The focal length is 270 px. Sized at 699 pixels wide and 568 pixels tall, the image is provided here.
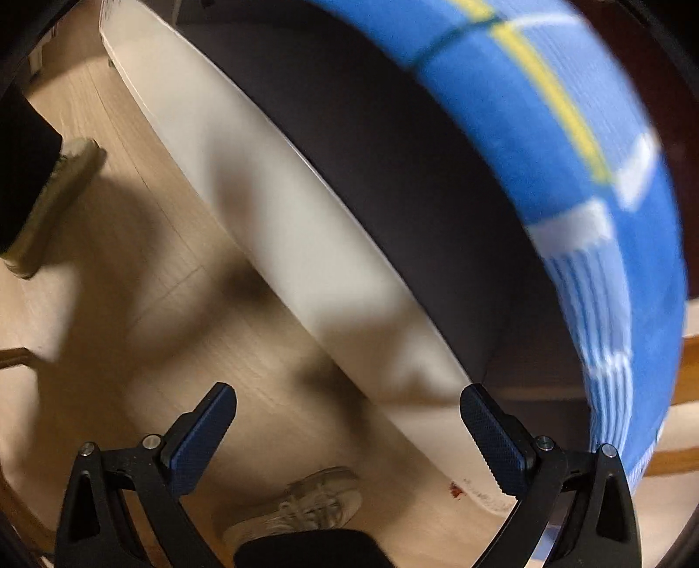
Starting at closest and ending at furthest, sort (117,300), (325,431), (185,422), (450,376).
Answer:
(185,422)
(450,376)
(117,300)
(325,431)

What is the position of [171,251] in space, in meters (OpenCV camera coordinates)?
(-0.261, -0.077, 0.329)

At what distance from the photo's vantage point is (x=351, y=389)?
0.447 m

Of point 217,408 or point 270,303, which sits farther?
point 270,303

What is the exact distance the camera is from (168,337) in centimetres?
31.3

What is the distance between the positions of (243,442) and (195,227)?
0.333m

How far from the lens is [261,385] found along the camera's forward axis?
374 millimetres

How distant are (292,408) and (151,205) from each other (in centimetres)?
39.2

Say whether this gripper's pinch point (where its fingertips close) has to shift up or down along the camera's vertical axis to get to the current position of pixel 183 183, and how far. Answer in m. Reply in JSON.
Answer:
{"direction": "up", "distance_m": 0.232}

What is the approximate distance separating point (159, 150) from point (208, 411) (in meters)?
0.472

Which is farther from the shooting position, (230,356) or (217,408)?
(230,356)

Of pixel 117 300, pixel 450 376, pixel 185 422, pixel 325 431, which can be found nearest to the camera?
pixel 185 422

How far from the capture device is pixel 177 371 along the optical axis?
1.026 feet

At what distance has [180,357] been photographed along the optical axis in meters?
0.319

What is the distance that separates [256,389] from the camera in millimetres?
369

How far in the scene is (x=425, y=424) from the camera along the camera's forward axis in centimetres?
28.0

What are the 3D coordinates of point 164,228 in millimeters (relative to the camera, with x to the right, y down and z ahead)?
(-278, -114, 325)

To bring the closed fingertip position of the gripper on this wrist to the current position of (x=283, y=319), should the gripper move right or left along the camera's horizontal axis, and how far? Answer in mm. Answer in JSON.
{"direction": "left", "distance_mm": 102}

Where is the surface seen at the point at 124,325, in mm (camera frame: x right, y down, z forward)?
(-312, 30, 277)

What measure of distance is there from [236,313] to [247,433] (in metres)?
0.181

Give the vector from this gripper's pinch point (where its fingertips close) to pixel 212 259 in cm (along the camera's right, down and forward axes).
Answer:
(-20.5, -10.3, 23.4)

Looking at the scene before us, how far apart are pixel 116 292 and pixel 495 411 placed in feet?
1.418

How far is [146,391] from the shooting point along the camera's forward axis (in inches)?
11.06

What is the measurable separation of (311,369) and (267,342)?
83mm

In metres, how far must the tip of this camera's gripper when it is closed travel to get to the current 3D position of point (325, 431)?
0.332

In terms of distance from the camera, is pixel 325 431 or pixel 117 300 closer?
pixel 117 300

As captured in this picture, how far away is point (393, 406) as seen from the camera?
0.290m
